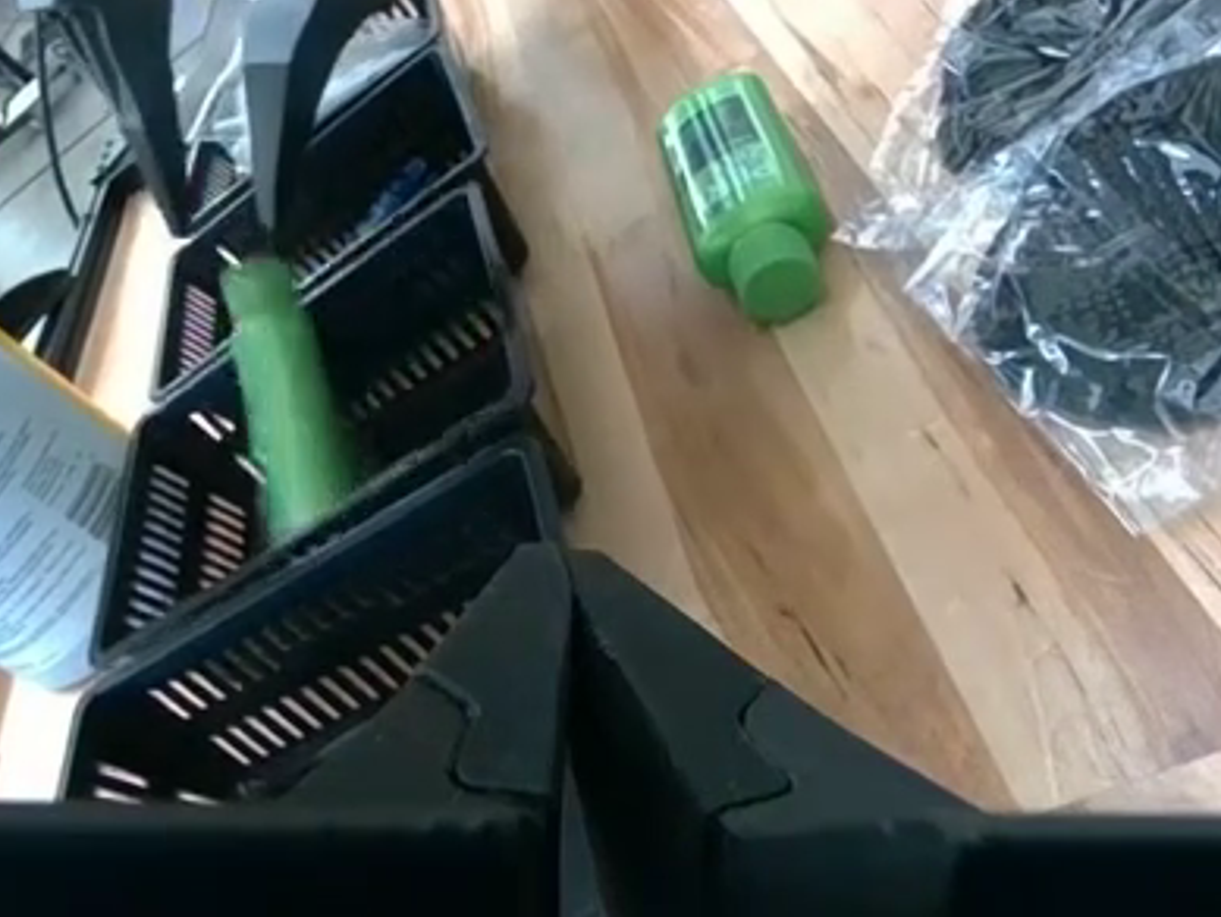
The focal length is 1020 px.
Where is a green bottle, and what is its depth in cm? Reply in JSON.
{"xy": [751, 202], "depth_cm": 28.4}
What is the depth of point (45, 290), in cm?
64.3
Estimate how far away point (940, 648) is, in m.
0.20
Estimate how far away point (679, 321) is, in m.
0.31
